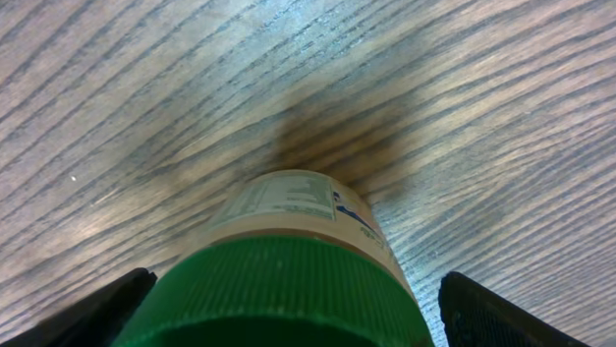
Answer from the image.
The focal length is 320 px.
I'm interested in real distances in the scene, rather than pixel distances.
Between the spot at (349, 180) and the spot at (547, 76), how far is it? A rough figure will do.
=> Approximately 8 centimeters.
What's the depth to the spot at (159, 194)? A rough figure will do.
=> Its depth is about 13 centimeters.
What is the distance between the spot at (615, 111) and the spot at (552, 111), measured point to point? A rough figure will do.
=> Somewhere around 2 centimeters.
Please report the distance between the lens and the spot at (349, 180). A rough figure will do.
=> It's 12 centimeters away.
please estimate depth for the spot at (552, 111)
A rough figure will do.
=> 12 centimeters or so.
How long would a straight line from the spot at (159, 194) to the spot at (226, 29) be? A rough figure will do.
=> I get 7 centimeters.
